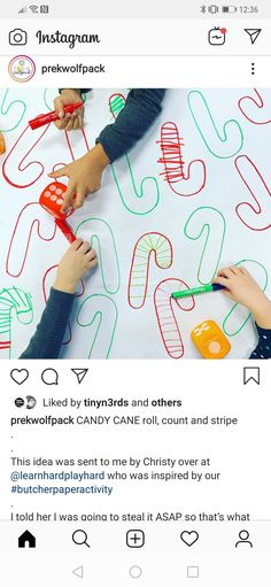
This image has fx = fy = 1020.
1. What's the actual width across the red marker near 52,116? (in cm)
1.7 centimetres.
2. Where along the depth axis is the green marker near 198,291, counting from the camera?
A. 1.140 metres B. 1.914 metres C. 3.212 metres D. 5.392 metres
B. 1.914 metres
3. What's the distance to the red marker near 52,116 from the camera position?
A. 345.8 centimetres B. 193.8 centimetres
B. 193.8 centimetres
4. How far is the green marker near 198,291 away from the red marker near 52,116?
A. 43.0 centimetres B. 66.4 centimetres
A. 43.0 centimetres
